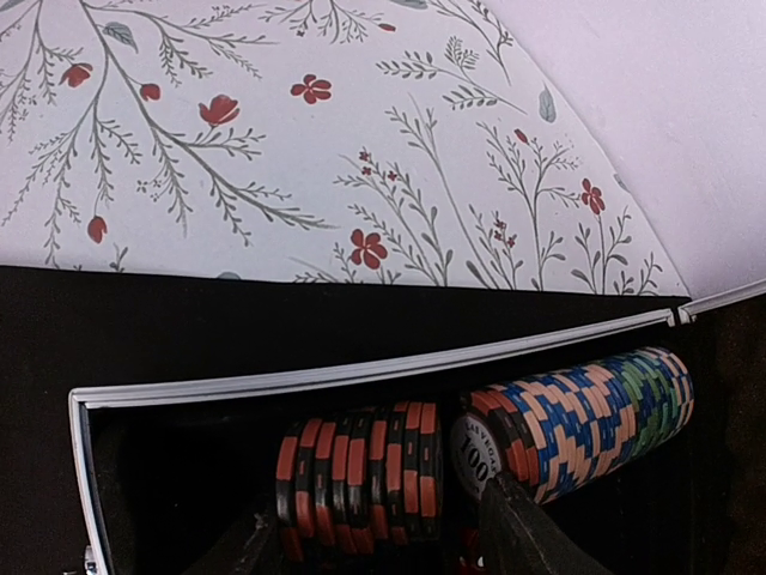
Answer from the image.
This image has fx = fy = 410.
> Which way is the red-and-black poker chip seen at x=395, y=449 from the fingertips, left or right, and how far (millimeters)?
1 mm to the right
> How much up-down offset separates the red-and-black poker chip seen at x=395, y=449 from the TCP's approach line in the tool frame (millimeters)?
16 mm up
